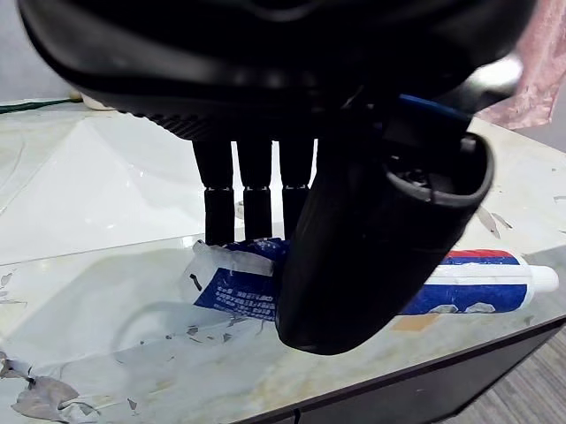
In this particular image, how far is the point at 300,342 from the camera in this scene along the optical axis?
77 mm

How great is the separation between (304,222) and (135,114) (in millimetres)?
45

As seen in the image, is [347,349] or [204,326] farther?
[204,326]

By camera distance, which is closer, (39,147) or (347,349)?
(347,349)

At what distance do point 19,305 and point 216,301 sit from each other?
120 mm

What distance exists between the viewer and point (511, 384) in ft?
2.867

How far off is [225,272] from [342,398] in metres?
0.240

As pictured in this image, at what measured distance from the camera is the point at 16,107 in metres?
0.397

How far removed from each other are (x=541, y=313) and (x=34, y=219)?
492 mm

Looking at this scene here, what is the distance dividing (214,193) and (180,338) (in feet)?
0.243

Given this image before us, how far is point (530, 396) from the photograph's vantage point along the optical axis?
84.4cm

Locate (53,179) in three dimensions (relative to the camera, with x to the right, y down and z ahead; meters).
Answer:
(-0.246, -0.044, 0.272)

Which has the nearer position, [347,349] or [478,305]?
[347,349]

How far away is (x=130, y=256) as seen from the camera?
6.72 inches

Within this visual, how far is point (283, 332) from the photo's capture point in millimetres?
81

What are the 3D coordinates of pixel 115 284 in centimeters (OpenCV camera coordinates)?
(-10.3, 3.5, 15.3)

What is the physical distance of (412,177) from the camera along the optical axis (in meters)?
0.048

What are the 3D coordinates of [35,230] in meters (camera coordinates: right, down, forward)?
(-0.201, 0.006, 0.206)

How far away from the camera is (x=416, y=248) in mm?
52

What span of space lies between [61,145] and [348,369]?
1.311 feet

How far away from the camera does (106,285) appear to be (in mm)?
153

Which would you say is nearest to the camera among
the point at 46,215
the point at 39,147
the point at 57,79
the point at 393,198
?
the point at 393,198

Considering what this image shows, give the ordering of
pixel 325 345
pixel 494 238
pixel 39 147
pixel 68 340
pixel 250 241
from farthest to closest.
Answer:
pixel 39 147 → pixel 494 238 → pixel 68 340 → pixel 250 241 → pixel 325 345
